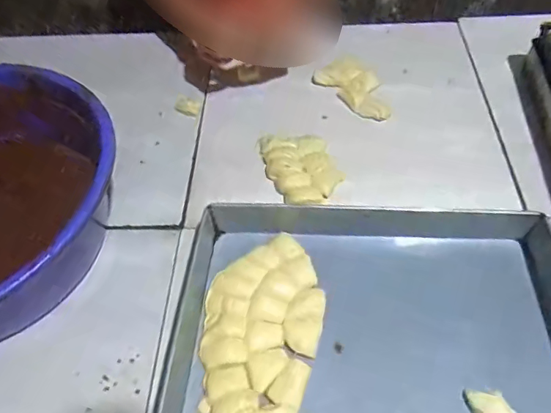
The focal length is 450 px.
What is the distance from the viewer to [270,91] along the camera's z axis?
83.4 cm

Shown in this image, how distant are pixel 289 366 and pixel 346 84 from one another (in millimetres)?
502

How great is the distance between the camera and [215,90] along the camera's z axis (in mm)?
841

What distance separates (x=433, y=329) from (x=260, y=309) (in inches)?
8.23

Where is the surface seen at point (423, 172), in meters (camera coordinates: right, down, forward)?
(0.257, -0.059, 0.778)

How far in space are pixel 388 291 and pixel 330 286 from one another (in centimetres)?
7.5

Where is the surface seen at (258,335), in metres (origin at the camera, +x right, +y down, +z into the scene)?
(-0.020, 0.154, 0.543)

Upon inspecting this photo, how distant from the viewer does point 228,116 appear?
81.1cm

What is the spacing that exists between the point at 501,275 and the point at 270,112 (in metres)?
0.473

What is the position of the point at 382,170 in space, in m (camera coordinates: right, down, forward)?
(0.190, -0.063, 0.799)

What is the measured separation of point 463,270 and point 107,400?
448mm

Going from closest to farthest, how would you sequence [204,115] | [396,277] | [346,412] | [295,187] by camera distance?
[346,412] < [396,277] < [295,187] < [204,115]

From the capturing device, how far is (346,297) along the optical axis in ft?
1.881

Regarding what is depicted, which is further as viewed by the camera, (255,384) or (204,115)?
(204,115)

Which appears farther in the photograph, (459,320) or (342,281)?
(342,281)

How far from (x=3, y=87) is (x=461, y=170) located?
2.355 ft

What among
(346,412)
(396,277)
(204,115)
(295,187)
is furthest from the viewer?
(204,115)

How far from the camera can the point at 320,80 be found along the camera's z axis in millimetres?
835

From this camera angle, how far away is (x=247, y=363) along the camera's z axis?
523mm

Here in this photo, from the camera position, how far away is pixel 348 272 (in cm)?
58.6

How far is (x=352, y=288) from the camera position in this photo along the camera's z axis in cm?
57.6

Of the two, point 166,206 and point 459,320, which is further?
point 166,206

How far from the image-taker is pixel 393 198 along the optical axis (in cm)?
78.5
